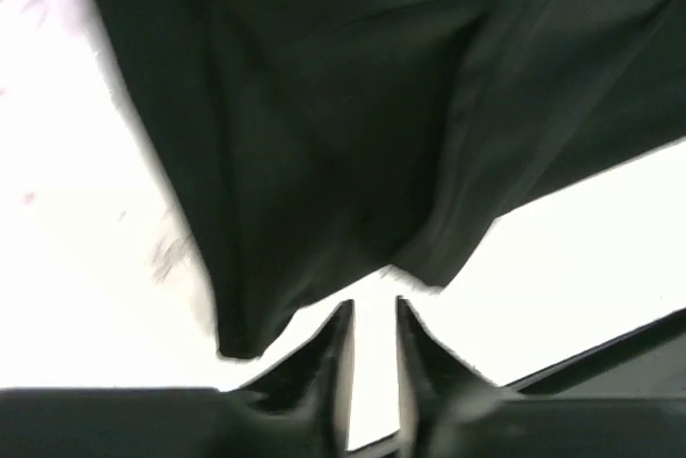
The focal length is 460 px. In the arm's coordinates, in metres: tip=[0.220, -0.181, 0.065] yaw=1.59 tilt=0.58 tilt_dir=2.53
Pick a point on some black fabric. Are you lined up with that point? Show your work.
Black fabric: pixel (345, 125)
Where the gripper would land: (330, 254)
Offset right in the image ≈ 0.008 m
Offset up in the image ≈ 0.053 m
Image right, in the arm's axes = (cos(yaw), sin(yaw)) = (cos(1.59), sin(1.59)) = (-0.019, 1.000)
Image up, in the arm's axes = (-sin(yaw), cos(yaw)) = (-1.000, -0.019)
Move = offset right × image right + offset up × image up = 0.008 × (-0.019, 1.000) + 0.053 × (-1.000, -0.019) = (-0.053, 0.007) m
Goal = tip + move = (0.220, -0.181) + (-0.053, 0.007) = (0.167, -0.174) m
Distance to move = √((-0.053)² + 0.007²) = 0.053 m
Lined up (within 0.02 m)? 0.053 ≥ 0.02, so no
